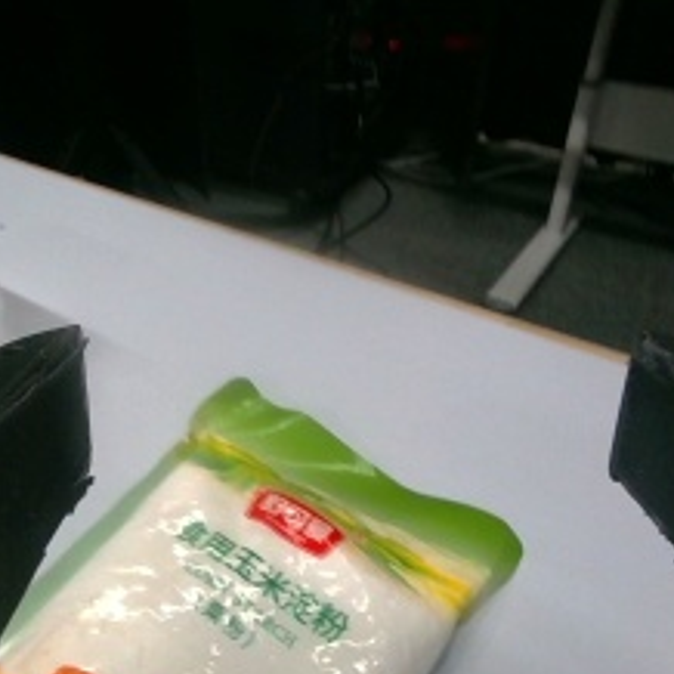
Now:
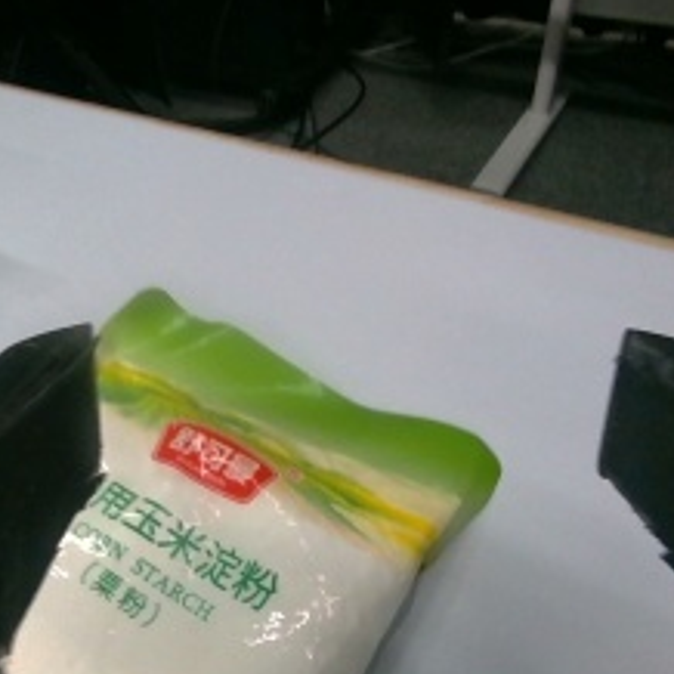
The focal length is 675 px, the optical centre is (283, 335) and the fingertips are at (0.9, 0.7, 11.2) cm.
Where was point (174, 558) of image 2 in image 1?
[266, 596]
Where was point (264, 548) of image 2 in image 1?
[336, 594]
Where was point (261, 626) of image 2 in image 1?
[334, 655]
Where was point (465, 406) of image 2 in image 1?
[493, 495]
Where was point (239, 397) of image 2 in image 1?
[310, 472]
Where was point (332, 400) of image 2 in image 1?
[384, 481]
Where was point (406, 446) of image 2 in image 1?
[446, 524]
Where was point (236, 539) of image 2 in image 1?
[314, 585]
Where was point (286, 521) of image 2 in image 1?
[353, 574]
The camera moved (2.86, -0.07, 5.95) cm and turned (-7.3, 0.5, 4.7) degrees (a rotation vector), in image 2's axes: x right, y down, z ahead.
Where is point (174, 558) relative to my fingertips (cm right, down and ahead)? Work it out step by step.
Match in image 1: (266, 596)
Lens distortion: small
With the camera's turn undone = (266, 596) rotated by (7.3, -0.5, -4.7) degrees = (278, 502)
Shift in x = 278 - 174 = 104 px
Pixels from centre = 278 - 283 = -5 px
Depth = (focal length * move right - pixels from centre * move ahead) / shift = (675 * 2.86 - (-5) * 5.95) / 104 = (1930.5 - (-29.75)) / 104 = 1960.25 / 104 = 18.8 cm
Right of the camera = (x - centre x) * depth / focal length = (174 - 283) * 18.8 / 675 = -3.0 cm
Down from the camera = (y - centre y) * depth / focal length = (558 - 335) * 18.8 / 675 = 6.2 cm
Offset = (right, down, depth) - fingertips = (-3.0, 6.2, 18.8) - (0.9, 0.7, 11.2) = (-3.9, 5.5, 7.6) cm
Is that point where the fingertips would close? no
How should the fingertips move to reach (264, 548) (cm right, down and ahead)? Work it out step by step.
Match in image 1: (336, 594)
Lens distortion: small
With the camera's turn undone = (336, 594) rotated by (7.3, -0.5, -4.7) degrees = (345, 495)
Shift in x = 345 - 264 = 81 px
Pixels from centre = 345 - 283 = 62 px
Depth = (focal length * move right - pixels from centre * move ahead) / shift = (675 * 2.86 - 62 * 5.95) / 81 = (1930.5 - 368.9) / 81 = 1561.6 / 81 = 19.3 cm
Right of the camera = (x - centre x) * depth / focal length = (264 - 283) * 19.3 / 675 = -0.5 cm
Down from the camera = (y - centre y) * depth / focal length = (548 - 335) * 19.3 / 675 = 6.1 cm
Offset = (right, down, depth) - fingertips = (-0.5, 6.1, 19.3) - (0.9, 0.7, 11.2) = (-1.4, 5.4, 8.1) cm
Is that point where the fingertips would close? no
